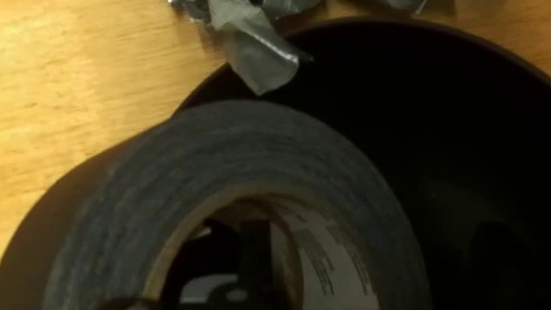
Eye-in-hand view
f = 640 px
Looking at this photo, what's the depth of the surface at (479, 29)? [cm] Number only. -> 27.1
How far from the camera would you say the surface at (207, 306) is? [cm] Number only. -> 12.1
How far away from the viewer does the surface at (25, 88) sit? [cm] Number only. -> 26.6
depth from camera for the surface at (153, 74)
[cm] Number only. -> 26.7
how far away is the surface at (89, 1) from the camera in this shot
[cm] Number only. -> 27.0
